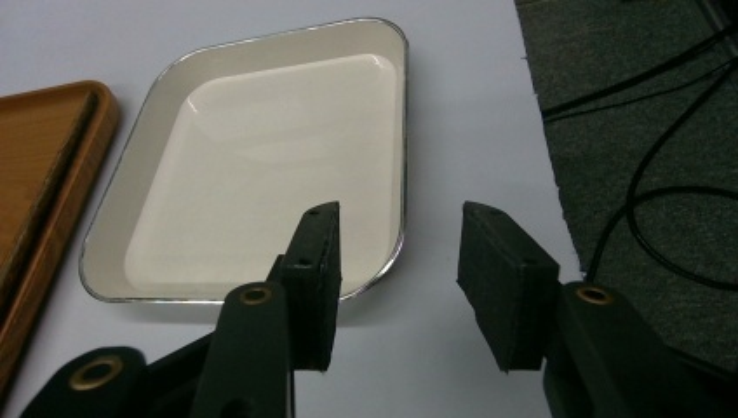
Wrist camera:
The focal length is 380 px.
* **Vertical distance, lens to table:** 14.3 cm
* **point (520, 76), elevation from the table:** 0.0 cm
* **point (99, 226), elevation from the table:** 1.5 cm
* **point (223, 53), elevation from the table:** 1.5 cm
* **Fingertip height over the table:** 4.1 cm
